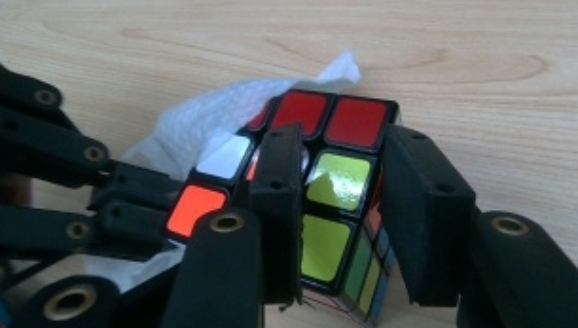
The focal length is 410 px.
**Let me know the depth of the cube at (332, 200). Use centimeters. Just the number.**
9.3

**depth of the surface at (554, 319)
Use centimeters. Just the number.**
5.0

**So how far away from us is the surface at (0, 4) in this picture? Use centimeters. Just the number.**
37.2

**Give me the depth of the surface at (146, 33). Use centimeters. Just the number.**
27.3

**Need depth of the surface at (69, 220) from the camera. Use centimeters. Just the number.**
11.9

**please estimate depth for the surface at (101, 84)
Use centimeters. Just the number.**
26.0

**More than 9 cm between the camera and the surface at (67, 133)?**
Yes.

